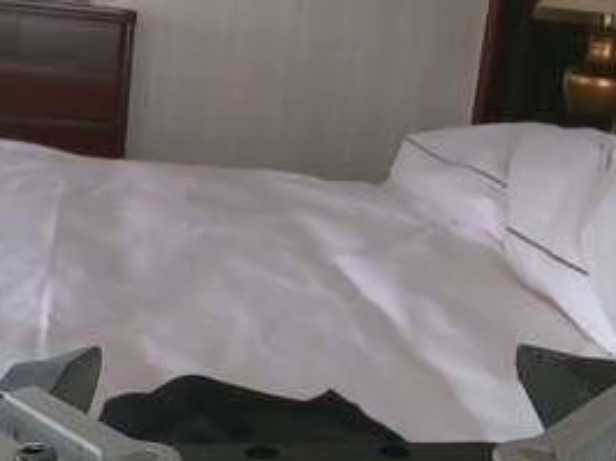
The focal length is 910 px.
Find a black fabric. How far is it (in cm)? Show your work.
Pixel: (188, 411)
Edge pixels: (105, 410), (357, 410)
Apparent span = 357 - 105 = 252 px
Physical span: about 18.8 cm
Distance from the camera = focal length * physical span / apparent span = 910 * 18.8 / 252 = 67.9 cm
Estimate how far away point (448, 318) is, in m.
1.016
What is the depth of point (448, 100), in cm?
402.5
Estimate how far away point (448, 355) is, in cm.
92.5
